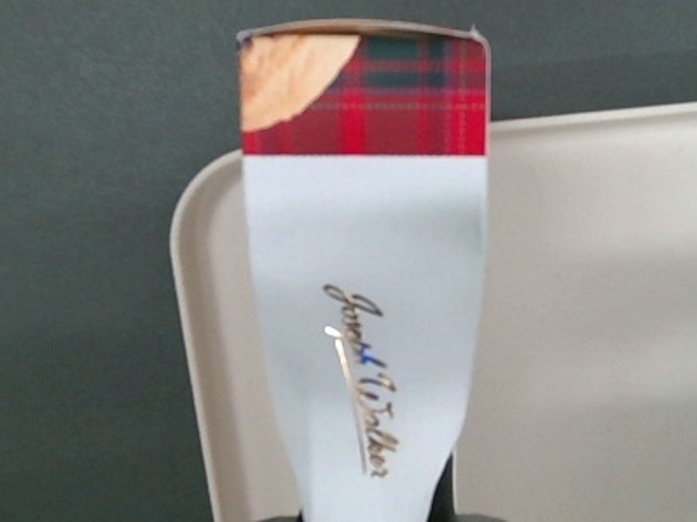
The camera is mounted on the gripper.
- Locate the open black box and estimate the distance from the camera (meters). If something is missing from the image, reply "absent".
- absent
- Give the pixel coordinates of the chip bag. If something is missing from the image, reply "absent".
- absent
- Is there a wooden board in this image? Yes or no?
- no
